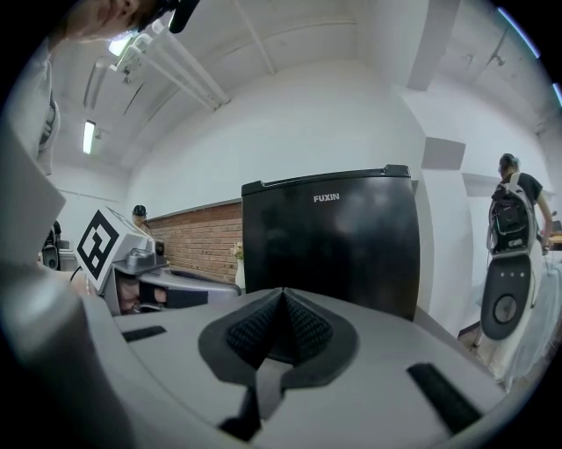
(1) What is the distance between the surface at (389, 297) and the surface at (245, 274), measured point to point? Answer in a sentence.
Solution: The surface at (389, 297) and the surface at (245, 274) sit about 13.1 inches from each other.
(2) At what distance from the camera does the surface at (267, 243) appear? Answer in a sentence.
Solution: Along the camera's viewing axis, the surface at (267, 243) is 11.7 inches out.
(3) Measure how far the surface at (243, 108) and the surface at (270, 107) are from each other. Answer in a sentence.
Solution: As the crow flies, the surface at (243, 108) to the surface at (270, 107) is 14.2 inches.
